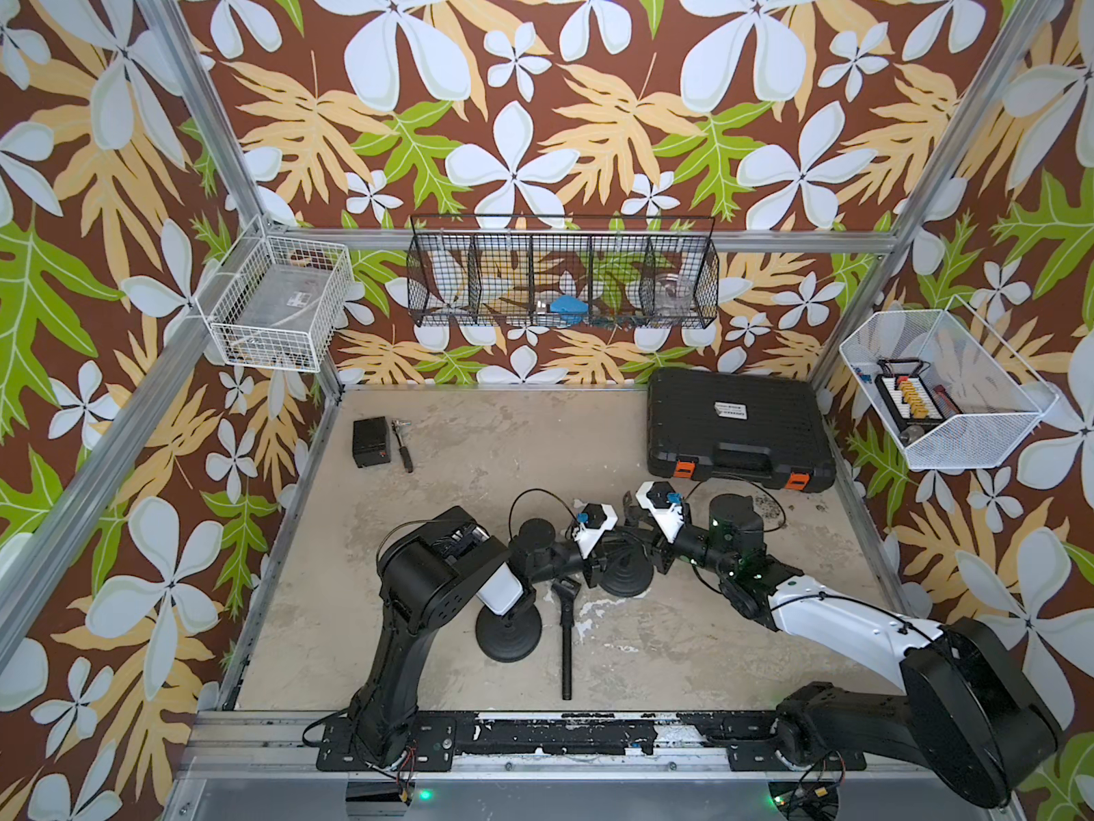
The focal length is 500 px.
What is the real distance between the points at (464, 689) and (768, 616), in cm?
48.7
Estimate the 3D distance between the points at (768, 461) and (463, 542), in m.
0.686
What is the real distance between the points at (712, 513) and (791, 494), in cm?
46.9
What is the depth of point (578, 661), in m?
0.837
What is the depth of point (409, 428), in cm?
115.4
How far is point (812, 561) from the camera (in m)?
0.954
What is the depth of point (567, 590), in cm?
88.3
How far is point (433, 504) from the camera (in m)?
1.029
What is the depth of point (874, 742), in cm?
54.9
